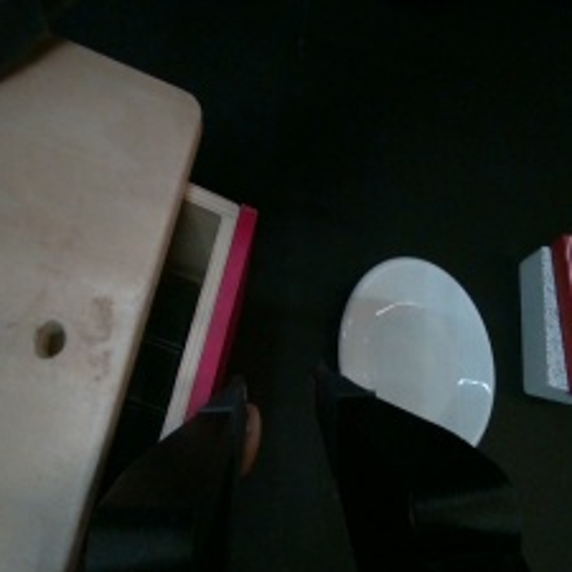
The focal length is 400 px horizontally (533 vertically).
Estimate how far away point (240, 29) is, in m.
0.284
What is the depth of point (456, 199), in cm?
28.1
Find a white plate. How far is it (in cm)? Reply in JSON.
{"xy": [410, 336], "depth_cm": 25.1}
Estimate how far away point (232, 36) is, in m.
0.282
